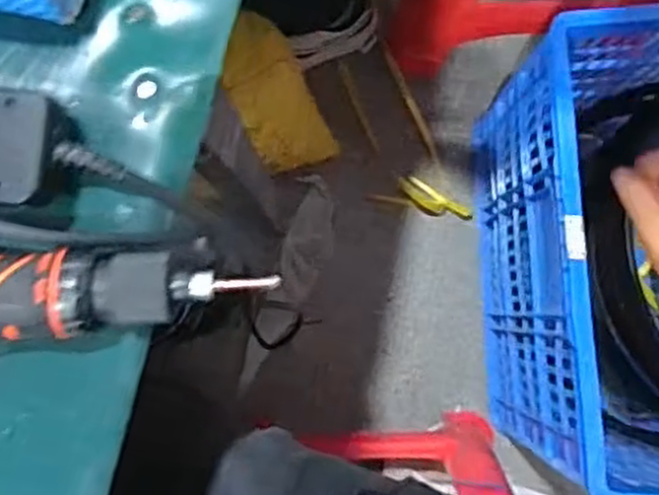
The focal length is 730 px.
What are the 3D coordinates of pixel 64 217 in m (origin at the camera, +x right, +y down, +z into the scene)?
(-0.133, -0.016, 0.361)

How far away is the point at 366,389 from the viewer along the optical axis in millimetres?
1090

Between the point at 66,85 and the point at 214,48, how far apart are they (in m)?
0.079

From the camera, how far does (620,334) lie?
1.030 metres

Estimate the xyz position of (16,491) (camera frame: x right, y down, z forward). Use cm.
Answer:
(-14.8, 11.2, 35.7)

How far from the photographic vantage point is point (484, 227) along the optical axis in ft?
3.452

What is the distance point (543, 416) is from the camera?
84.4 centimetres

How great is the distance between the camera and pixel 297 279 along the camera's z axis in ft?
3.532

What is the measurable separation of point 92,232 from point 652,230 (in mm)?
373

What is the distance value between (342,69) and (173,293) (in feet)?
2.647

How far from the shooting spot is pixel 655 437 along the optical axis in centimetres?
97.4

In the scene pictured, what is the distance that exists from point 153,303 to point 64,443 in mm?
90

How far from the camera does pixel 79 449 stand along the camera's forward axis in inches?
14.10

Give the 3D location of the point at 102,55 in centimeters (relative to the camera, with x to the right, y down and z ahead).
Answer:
(-11.9, -10.1, 36.8)

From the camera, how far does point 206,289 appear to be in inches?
13.11

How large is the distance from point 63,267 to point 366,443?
635 millimetres

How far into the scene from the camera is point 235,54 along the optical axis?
0.816 meters

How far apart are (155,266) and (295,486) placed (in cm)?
23.8
